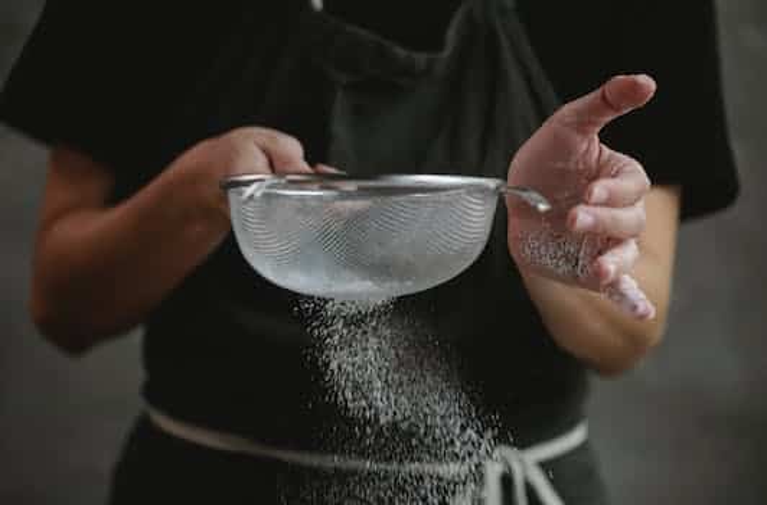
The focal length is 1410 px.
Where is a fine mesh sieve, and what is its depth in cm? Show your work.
Pixel: (364, 230)
Edge pixels: (237, 233), (545, 209)
Span in the image = sqrt((545 - 237)**2 + (233 - 209)**2) = 309 px
True span ~ 21.9 cm
Depth = focal length * true span / span in the image = 1410 * 21.9 / 309 = 99.9 cm
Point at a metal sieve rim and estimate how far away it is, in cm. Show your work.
Pixel: (362, 183)
Edge pixels: (221, 183), (503, 183)
Span in the image = 503 - 221 = 282 px
True span ~ 19.1 cm
Depth = focal length * true span / span in the image = 1410 * 19.1 / 282 = 95.5 cm
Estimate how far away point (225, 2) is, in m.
1.182
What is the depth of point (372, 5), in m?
1.175
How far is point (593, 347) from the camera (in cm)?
125.3
